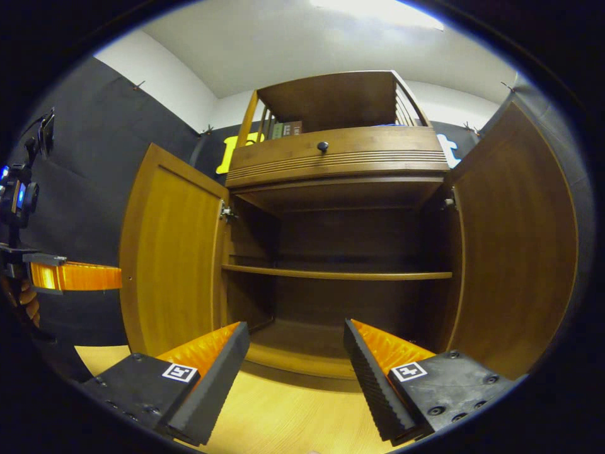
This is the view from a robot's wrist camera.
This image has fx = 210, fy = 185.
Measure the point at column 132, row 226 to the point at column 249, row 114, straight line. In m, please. 0.645 metres.
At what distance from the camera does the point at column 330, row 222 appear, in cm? 80.8 centimetres.
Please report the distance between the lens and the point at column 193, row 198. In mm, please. 386 millimetres.
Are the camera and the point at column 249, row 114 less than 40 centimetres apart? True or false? False.
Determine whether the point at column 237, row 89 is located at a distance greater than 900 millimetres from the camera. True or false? True.
